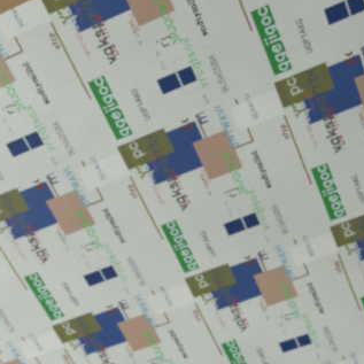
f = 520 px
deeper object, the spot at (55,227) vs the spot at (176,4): The spot at (55,227)
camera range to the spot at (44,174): 18.8 cm
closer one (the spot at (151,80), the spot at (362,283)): The spot at (151,80)
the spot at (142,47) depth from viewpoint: 16.7 cm
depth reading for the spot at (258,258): 19.7 cm
